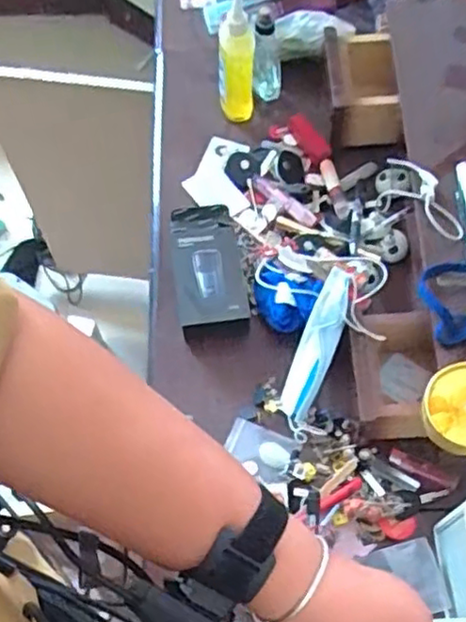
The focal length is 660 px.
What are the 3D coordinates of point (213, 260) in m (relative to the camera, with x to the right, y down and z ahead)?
(-0.023, -0.055, 0.807)

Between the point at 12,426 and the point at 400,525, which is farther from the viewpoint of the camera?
the point at 400,525

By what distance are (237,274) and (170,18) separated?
1.658ft

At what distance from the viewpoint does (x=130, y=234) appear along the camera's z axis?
59.90 inches

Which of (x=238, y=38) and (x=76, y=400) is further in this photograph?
(x=238, y=38)

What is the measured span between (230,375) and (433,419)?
0.25 m

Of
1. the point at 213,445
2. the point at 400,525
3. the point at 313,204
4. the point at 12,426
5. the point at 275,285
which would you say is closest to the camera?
the point at 12,426

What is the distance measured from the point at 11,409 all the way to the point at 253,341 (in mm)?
490

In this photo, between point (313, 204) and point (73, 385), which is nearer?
point (73, 385)

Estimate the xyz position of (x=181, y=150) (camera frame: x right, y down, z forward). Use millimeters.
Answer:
(-73, -220, 994)

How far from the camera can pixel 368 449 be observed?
2.367ft

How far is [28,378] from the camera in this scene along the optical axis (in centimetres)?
33.0

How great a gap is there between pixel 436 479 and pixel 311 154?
1.514 ft

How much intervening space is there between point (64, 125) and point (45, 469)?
4.064ft

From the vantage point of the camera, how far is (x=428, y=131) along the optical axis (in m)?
0.84

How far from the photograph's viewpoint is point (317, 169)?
91.1cm

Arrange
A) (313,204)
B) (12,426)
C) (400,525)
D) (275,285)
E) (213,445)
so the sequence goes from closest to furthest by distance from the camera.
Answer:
(12,426) < (213,445) < (400,525) < (275,285) < (313,204)

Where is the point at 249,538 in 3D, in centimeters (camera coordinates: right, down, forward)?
(0.9, 12.5, 34.9)

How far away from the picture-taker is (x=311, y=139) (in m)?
0.93

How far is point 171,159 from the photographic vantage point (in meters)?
1.00

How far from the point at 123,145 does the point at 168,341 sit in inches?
30.00

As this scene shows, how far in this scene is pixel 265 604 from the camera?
1.154 feet

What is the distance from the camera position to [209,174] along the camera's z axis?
0.92 meters
